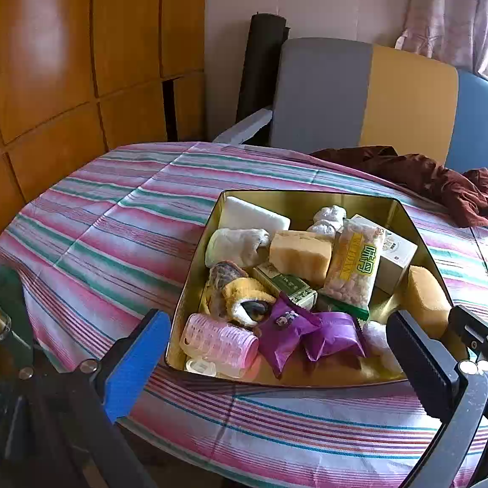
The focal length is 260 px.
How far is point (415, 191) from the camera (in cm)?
49.3
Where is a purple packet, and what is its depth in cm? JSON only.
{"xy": [279, 334], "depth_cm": 21.9}
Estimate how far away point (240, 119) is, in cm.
114.5
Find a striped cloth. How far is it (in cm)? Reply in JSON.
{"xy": [101, 250], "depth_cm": 34.0}
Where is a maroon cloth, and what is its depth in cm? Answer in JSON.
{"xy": [474, 199], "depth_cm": 43.1}
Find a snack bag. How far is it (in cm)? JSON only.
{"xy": [350, 279], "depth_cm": 25.6}
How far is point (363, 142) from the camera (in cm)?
95.8
